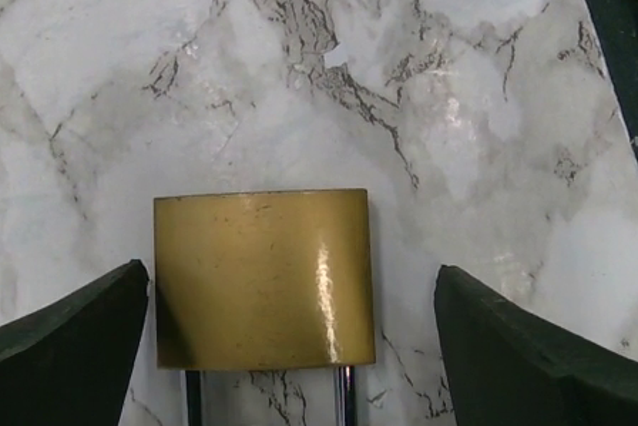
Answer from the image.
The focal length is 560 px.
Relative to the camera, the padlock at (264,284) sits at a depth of fourteen centimetres.
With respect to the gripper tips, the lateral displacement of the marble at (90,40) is six centimetres to the left.
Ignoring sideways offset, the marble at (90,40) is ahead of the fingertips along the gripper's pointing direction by seven centimetres.
